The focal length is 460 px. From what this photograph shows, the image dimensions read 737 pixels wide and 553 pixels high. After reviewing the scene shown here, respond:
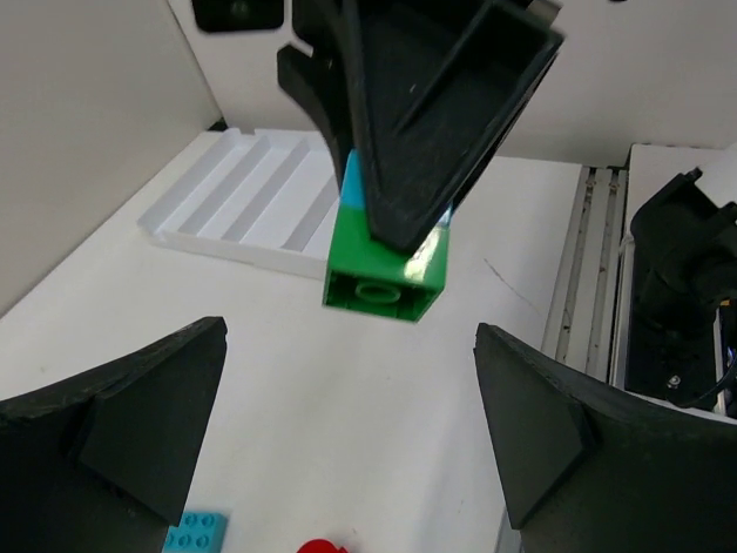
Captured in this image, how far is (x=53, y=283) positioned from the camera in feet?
2.193

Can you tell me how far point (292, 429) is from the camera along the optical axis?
45.0 centimetres

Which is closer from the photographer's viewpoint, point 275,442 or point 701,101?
point 275,442

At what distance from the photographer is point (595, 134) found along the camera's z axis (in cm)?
65.7

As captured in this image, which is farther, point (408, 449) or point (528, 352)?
point (408, 449)

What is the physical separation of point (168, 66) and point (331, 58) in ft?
2.444

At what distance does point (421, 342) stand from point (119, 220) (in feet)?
1.828

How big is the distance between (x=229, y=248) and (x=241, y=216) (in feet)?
0.210

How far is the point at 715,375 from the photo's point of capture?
1.330 feet

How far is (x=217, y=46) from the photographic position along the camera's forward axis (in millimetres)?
807

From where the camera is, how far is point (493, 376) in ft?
0.423

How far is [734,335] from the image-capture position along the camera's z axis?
0.435 metres

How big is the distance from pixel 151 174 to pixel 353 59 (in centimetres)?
79.4

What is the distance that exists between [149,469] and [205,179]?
2.459 ft

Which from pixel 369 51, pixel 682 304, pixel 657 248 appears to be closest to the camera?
pixel 369 51

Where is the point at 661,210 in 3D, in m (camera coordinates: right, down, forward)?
(0.243, -0.054, 0.380)

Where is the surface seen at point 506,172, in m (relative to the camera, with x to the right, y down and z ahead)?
(0.199, -0.150, 0.666)

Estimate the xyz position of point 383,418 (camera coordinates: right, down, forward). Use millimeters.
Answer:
(14, 137, 442)

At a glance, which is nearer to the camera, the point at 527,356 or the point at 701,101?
the point at 527,356

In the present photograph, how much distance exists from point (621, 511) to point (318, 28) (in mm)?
189

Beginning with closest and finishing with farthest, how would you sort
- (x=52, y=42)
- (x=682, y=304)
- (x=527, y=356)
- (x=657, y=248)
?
(x=527, y=356), (x=657, y=248), (x=682, y=304), (x=52, y=42)

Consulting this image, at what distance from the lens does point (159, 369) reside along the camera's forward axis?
105 millimetres

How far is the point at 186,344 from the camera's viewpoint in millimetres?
121
